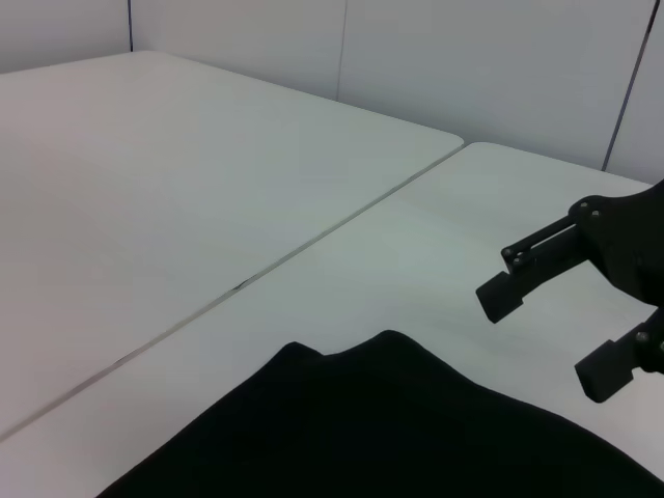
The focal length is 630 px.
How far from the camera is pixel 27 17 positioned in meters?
0.861

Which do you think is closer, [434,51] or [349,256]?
[349,256]

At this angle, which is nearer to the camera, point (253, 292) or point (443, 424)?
point (443, 424)

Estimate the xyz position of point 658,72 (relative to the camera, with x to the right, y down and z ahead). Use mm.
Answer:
(366, -198, 700)

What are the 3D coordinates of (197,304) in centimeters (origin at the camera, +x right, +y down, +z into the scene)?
(-9.0, 3.7, 44.7)

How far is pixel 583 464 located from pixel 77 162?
524 millimetres

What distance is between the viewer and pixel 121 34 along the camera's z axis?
1006 mm

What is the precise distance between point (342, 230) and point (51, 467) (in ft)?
1.043

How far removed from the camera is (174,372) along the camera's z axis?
1.259 ft

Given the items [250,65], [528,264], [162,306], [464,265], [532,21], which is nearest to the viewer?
[528,264]

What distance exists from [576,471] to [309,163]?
17.63 inches

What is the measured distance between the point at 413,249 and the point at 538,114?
345 millimetres

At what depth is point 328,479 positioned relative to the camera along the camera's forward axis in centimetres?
31.4

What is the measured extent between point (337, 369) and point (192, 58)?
0.762m

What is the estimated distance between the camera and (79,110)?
758mm

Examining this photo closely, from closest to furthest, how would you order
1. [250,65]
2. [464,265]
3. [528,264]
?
[528,264] → [464,265] → [250,65]

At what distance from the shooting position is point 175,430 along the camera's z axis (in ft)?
1.132

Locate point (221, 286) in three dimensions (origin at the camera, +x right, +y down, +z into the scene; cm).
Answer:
(-7.7, 2.6, 46.9)

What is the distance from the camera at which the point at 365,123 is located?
82.4 cm

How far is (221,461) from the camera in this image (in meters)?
0.320

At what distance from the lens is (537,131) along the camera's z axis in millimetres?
793

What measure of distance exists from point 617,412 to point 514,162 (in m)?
0.424

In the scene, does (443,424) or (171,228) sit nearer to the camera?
(443,424)
